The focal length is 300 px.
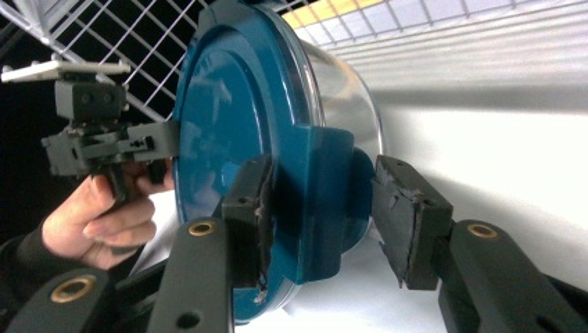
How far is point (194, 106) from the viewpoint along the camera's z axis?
189mm

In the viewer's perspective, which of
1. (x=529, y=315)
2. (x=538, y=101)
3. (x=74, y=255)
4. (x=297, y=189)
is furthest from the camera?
(x=74, y=255)

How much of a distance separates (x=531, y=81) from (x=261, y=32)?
0.13 metres

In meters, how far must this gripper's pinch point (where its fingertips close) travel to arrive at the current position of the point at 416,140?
0.08

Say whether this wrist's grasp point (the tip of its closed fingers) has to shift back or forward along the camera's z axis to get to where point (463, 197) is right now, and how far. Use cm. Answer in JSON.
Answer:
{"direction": "forward", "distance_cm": 2.1}

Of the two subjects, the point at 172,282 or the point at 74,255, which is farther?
the point at 74,255

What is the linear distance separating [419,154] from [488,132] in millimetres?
33

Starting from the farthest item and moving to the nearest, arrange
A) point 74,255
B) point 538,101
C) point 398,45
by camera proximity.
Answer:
point 74,255
point 398,45
point 538,101

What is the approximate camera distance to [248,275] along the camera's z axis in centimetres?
7.0

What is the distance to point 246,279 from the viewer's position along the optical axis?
7.1cm

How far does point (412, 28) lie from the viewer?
0.23m

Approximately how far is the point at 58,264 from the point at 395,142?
0.30 meters

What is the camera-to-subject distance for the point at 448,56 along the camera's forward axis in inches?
7.42

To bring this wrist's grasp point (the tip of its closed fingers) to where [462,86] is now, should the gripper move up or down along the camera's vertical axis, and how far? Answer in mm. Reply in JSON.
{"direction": "up", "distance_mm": 51}

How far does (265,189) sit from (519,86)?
14.2cm

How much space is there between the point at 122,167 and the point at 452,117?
9.98 inches

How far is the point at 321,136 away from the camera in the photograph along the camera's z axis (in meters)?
0.08

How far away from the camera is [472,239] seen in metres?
0.06

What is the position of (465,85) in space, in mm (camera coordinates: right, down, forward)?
(96, -45, 168)

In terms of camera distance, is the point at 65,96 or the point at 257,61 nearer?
the point at 257,61

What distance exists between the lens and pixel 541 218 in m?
0.11

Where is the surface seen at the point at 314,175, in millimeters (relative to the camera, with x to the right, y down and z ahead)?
(6, 3, 83)

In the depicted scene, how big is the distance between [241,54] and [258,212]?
0.254 ft

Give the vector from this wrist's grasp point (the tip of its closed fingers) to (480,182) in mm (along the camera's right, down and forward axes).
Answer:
(74, 1, 20)

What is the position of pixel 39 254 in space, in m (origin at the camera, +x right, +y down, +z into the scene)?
(-0.225, 0.078, 0.265)

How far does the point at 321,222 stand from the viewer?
86 millimetres

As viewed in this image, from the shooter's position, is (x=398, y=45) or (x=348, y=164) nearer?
(x=348, y=164)
